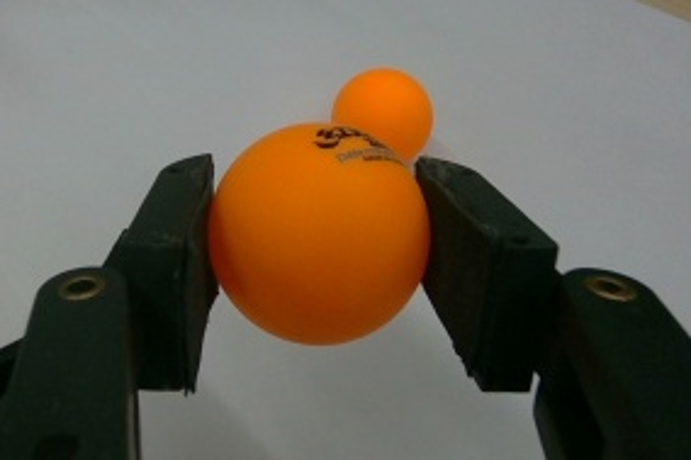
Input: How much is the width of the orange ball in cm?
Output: 3.5
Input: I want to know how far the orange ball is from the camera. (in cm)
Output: 7.8
